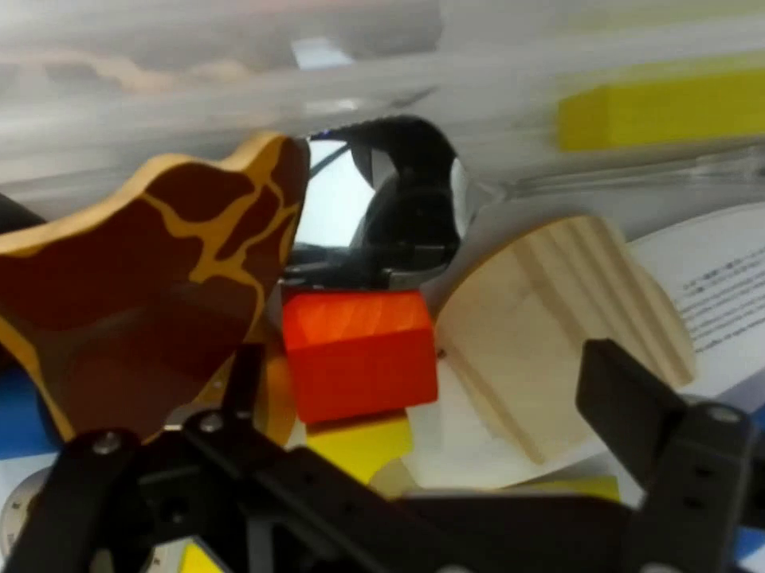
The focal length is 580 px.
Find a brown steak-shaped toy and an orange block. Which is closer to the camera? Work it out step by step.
Brown steak-shaped toy: at (146, 310), depth ≈ 14.1 cm
Orange block: at (360, 367), depth ≈ 16.6 cm
Comparison: 14.1 < 16.6
Answer: brown steak-shaped toy
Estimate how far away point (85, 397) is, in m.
0.140
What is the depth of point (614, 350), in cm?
14.5
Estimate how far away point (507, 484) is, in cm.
20.7
